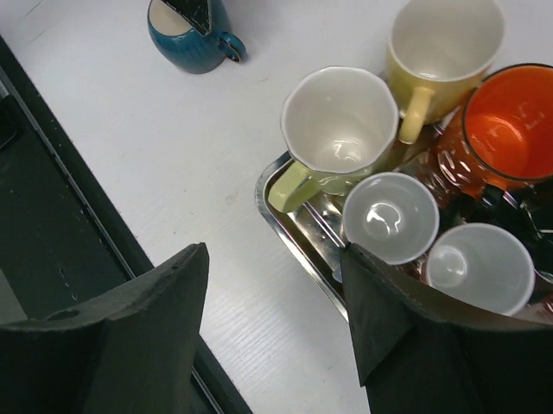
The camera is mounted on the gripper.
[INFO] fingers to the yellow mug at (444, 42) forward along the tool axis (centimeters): 21.2
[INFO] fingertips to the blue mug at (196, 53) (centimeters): 28.5
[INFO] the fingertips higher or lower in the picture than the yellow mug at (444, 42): lower
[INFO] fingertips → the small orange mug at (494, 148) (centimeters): 28.0
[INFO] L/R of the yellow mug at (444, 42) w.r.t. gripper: right
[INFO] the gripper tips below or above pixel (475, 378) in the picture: above
